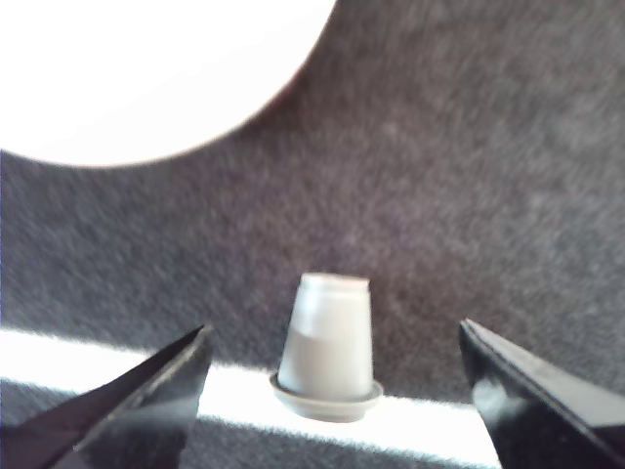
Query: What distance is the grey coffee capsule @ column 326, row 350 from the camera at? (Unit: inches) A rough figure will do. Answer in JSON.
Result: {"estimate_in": 5}
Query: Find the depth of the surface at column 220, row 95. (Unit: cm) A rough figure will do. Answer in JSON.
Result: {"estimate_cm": 7}
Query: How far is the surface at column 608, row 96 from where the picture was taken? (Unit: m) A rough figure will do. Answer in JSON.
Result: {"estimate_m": 0.15}
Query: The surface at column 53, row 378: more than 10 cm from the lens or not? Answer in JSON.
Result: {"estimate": true}
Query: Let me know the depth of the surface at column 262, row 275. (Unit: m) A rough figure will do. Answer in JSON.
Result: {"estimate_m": 0.15}
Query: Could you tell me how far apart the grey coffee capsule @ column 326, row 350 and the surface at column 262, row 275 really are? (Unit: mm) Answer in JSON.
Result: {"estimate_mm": 37}
